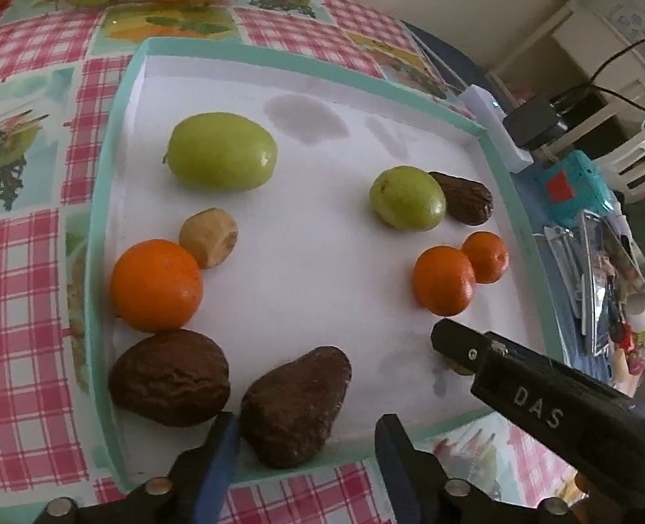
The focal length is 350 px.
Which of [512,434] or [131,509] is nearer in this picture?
[131,509]

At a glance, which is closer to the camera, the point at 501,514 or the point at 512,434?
the point at 501,514

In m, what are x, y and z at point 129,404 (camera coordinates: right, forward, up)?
(-0.066, 0.098, -0.046)

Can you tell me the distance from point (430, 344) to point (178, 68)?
0.231 metres

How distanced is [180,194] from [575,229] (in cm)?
42.4

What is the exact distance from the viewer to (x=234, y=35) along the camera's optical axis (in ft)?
0.762

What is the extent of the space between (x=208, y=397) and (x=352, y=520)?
96 mm

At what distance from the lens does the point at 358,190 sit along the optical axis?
0.212 metres

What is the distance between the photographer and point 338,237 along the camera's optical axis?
19.0 cm

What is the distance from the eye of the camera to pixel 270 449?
0.351 ft

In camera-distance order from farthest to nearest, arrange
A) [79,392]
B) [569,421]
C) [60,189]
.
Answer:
[60,189] > [79,392] > [569,421]

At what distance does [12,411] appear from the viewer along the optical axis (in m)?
0.088

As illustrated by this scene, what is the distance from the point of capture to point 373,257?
0.196 metres

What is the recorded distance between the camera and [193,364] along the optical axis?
0.107m

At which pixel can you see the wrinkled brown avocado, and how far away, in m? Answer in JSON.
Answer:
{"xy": [295, 406], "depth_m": 0.113}

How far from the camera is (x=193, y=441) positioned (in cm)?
11.8

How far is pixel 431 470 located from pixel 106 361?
115 millimetres

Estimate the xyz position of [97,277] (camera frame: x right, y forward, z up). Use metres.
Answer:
(-0.082, 0.108, -0.002)
